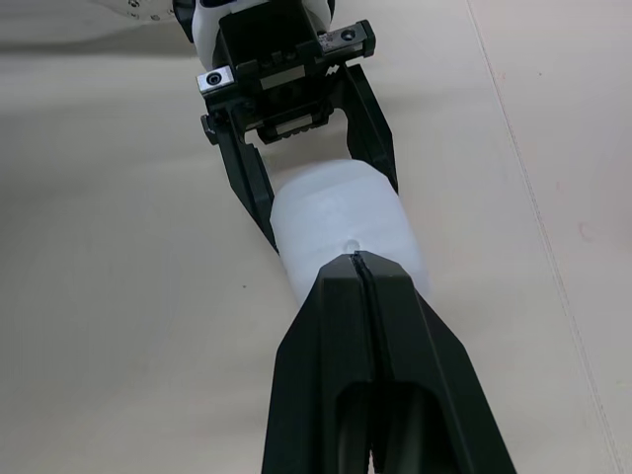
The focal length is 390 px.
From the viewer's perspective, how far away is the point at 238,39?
15.4 cm

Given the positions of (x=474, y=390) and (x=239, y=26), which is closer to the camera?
(x=474, y=390)

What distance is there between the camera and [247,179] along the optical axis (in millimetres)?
162

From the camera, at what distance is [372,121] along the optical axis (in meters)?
0.166

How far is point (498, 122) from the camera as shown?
0.867ft

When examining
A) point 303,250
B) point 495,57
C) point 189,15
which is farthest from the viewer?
point 495,57

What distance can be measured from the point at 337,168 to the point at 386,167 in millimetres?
37

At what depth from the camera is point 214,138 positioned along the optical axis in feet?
0.589

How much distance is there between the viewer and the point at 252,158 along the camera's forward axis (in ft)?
0.540

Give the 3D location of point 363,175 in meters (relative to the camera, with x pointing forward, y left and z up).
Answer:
(0.133, -0.016, 0.022)

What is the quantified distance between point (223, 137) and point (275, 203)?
0.055m

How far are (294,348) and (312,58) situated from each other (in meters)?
0.129

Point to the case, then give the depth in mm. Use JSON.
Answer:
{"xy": [341, 222], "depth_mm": 120}

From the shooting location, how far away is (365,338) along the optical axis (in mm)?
64

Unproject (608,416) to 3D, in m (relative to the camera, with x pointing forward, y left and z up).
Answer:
(0.203, -0.156, -0.095)

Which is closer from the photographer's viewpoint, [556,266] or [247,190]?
[247,190]

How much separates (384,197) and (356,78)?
0.228 ft

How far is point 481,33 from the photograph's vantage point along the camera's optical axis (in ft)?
0.944
